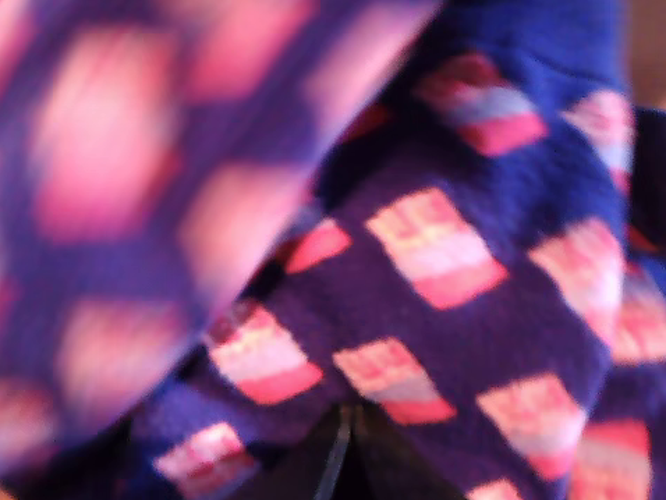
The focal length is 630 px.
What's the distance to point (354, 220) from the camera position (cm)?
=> about 12.4 centimetres
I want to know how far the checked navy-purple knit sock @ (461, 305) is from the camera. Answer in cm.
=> about 11.7 centimetres
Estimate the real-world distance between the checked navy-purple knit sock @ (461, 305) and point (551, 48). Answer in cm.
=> about 5.3 centimetres
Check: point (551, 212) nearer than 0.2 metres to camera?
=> yes
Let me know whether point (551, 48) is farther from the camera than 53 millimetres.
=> yes
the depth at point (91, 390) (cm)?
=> about 11.9 centimetres
